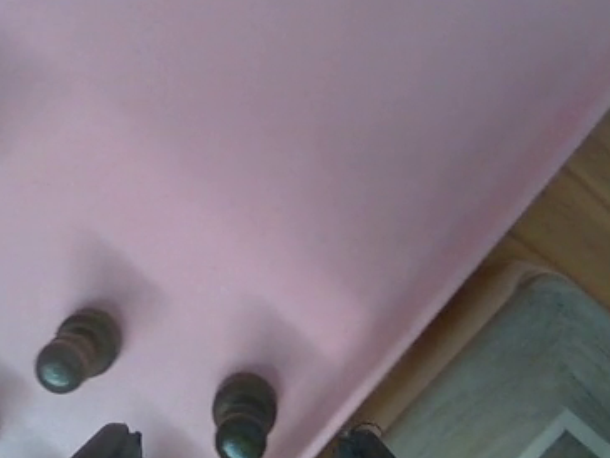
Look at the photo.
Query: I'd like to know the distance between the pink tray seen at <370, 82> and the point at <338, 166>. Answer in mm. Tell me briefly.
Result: Going straight from the pink tray seen at <370, 82> to the point at <338, 166> covers 20 millimeters.
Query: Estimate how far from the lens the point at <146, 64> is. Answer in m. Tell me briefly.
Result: The camera sees the point at <146, 64> at a depth of 0.150 meters.
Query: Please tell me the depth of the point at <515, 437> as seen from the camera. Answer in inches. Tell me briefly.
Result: The point at <515, 437> is at a depth of 5.4 inches.
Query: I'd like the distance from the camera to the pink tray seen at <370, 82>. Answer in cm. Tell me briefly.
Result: The z-distance from the camera to the pink tray seen at <370, 82> is 15.2 centimeters.
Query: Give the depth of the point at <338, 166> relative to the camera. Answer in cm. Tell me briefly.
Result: In camera coordinates, the point at <338, 166> has a depth of 15.4 centimeters.
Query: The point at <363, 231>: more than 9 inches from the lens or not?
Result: No
